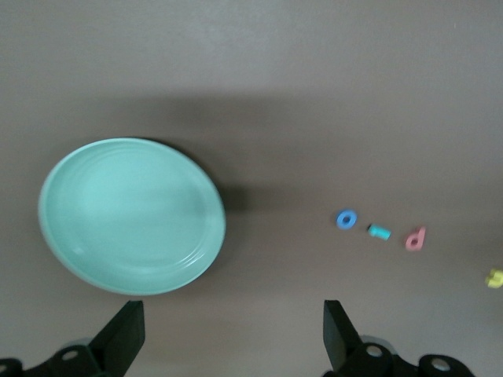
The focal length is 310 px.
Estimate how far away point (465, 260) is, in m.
0.438
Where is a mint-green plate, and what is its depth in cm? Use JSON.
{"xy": [131, 215], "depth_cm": 36.2}
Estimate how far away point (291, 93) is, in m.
0.328
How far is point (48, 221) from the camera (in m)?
0.333
